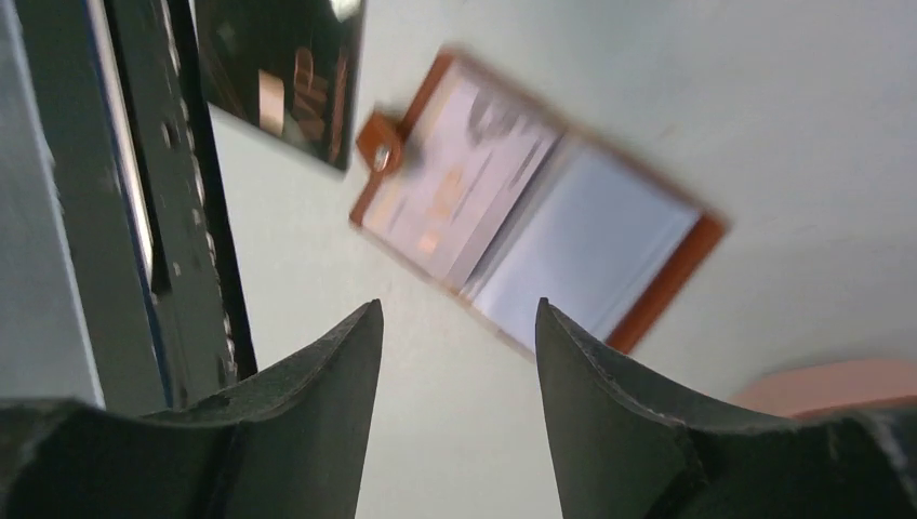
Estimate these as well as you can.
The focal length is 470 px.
Say how far the tool tip is from the card holder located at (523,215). around 9 cm
Do I correct left or right to get aligned with the black VIP card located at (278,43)? left
Find the depth of the black VIP card. around 26 cm
